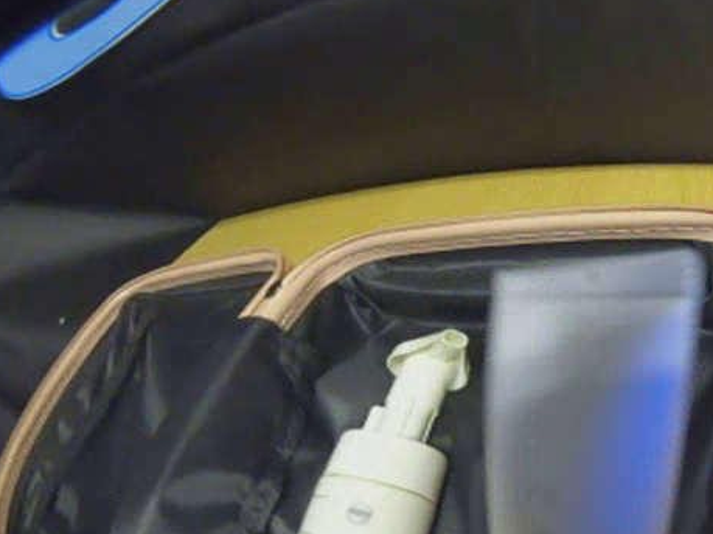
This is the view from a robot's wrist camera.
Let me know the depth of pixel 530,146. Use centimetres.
It's about 36.6 centimetres away.
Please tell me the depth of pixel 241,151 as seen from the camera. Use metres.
I'd estimate 0.529 metres.
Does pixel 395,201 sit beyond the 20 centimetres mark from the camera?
yep
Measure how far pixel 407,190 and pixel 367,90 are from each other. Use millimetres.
129 millimetres
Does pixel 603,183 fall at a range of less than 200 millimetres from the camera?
nope
